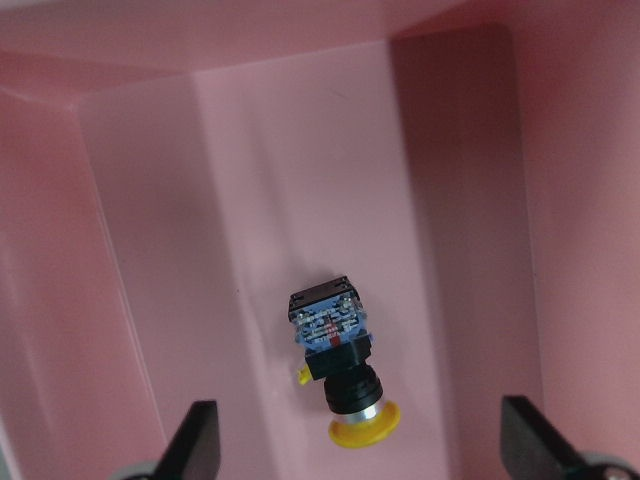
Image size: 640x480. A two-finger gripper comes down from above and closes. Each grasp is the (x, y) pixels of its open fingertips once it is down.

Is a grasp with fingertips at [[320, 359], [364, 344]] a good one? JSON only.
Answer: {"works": false, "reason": "too_narrow"}

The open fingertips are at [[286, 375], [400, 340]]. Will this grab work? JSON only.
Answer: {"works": true}

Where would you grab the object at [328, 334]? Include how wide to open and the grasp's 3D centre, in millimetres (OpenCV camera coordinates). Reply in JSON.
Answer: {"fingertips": [[292, 369], [393, 334]], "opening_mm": 57, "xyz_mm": [11, 59, 247]}

